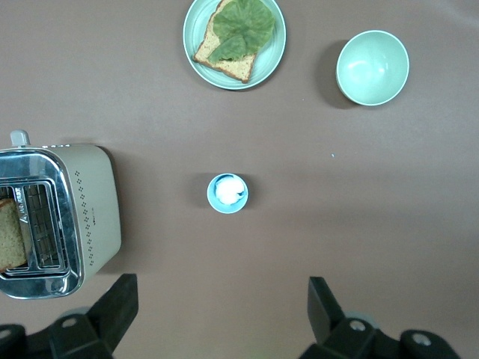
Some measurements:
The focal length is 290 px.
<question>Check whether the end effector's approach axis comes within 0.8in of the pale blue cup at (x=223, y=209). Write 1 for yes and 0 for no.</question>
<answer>0</answer>
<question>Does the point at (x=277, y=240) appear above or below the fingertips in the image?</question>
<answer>above</answer>
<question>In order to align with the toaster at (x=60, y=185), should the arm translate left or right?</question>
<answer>left</answer>
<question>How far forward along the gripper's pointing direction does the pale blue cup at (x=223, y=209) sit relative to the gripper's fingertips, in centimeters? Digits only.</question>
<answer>39.7</answer>
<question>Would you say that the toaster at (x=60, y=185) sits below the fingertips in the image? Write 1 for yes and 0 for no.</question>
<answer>0</answer>
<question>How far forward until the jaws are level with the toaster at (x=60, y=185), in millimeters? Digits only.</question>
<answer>293</answer>
